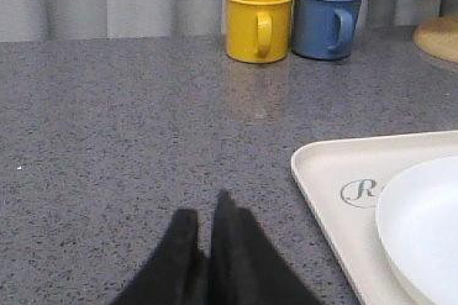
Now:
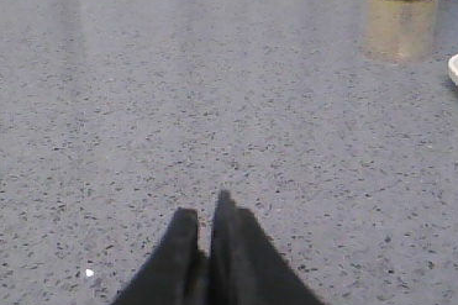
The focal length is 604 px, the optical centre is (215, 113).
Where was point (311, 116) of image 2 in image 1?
hidden
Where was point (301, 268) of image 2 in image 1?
out of view
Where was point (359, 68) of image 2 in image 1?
[212, 165]
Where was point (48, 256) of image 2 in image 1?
out of view
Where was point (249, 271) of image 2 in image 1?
on the gripper
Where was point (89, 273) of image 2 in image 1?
out of view
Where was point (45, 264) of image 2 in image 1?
out of view
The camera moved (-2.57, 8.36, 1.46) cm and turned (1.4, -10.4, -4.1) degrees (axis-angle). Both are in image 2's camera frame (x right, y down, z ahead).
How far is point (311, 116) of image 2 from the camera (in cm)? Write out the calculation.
Same point in image 1: hidden, so can't triangulate
Depth ≈ 35.5 cm
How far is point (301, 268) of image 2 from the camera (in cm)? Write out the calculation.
Same point in image 1: out of view, so can't triangulate
Depth ≈ 23.1 cm
